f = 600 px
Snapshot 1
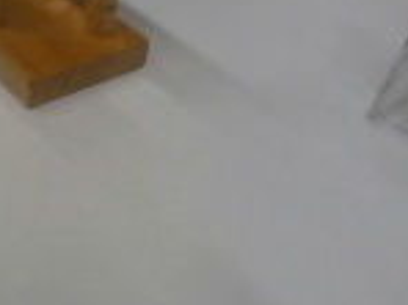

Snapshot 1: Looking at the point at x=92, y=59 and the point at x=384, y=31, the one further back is the point at x=384, y=31.
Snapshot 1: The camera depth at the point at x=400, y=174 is 10.4 in.
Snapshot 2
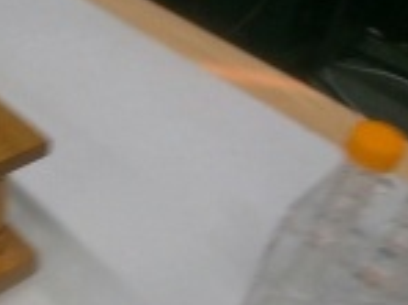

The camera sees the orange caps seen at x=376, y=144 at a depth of 9.6 in.
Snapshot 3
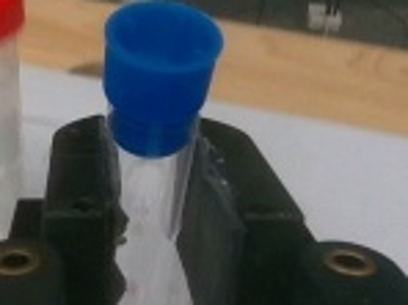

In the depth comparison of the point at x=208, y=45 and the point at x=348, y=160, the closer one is the point at x=208, y=45.
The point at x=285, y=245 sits 3.1 in from the camera.
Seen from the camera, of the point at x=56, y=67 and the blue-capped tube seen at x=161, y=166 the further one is the point at x=56, y=67.
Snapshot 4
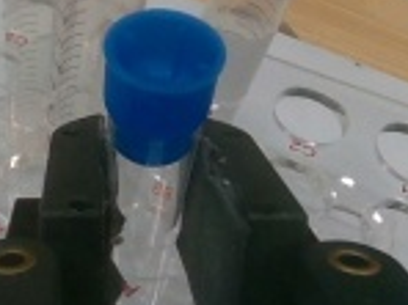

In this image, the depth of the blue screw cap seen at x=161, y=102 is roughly 2.6 in.
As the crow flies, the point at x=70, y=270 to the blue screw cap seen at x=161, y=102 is 1.0 in.
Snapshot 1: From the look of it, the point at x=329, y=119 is 11.2 in from the camera.
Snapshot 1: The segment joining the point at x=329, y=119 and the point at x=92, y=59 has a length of 4.4 in.
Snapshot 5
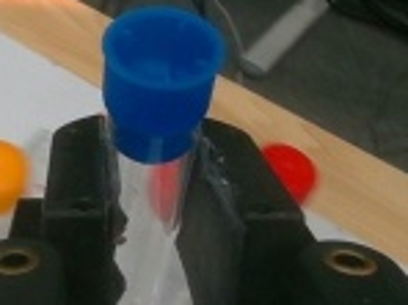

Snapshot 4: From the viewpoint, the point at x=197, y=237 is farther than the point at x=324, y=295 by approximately 0.9 in.
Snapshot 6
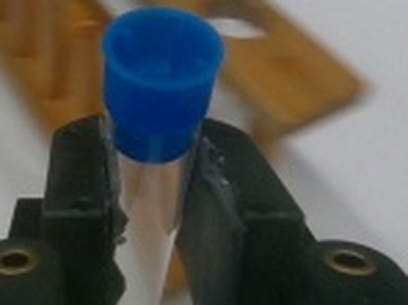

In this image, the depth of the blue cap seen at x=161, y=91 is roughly 2.5 in.
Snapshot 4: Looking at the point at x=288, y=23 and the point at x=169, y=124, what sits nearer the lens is the point at x=169, y=124.
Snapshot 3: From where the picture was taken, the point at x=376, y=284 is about 2.8 in away.
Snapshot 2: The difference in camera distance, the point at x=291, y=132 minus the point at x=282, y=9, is -46.7 in.
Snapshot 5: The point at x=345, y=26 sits 69.5 in from the camera.
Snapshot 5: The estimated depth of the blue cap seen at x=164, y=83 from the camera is 2.6 in.
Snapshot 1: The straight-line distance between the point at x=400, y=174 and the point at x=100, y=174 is 4.9 in.
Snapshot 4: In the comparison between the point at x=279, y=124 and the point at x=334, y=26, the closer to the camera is the point at x=279, y=124.
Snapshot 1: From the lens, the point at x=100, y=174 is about 8.8 in away.
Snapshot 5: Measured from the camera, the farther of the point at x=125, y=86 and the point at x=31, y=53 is the point at x=31, y=53.
